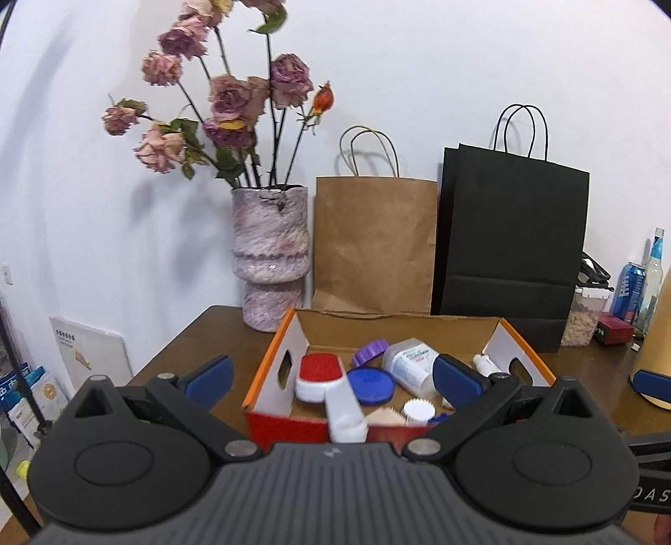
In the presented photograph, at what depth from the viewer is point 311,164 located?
0.53 meters

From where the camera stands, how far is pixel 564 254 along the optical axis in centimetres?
40.8

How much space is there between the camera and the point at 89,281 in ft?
2.24

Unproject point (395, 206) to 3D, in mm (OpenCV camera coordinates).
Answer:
(96, -116, 478)

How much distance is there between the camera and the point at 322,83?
1.568 ft

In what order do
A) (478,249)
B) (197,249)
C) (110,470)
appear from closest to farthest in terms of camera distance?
(110,470), (478,249), (197,249)

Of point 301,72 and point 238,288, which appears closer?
point 301,72

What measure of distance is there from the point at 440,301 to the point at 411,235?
0.11 m

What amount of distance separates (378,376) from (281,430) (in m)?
0.17

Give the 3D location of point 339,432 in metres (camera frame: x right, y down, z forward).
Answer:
(0.003, 0.104, 0.195)

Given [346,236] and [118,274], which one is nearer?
[346,236]

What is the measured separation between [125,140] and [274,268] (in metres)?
0.50

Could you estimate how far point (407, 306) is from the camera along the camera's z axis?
499 mm

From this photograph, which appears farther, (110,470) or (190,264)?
(190,264)

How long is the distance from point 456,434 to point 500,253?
1.436 feet

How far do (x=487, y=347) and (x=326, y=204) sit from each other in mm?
352

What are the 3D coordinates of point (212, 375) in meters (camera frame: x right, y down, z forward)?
(-0.049, 0.039, 0.116)

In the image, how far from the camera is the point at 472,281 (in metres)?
0.45

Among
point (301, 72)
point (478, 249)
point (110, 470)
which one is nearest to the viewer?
point (110, 470)

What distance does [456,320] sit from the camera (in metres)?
0.44

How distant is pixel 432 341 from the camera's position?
0.45 metres

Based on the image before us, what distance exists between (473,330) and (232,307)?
450 millimetres

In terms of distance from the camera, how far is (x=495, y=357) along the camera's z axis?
1.350 feet
